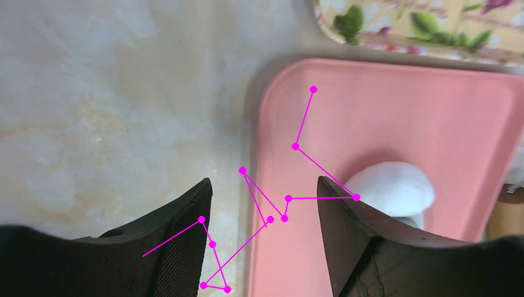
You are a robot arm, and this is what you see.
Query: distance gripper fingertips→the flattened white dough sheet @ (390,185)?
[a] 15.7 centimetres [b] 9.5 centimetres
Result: [b] 9.5 centimetres
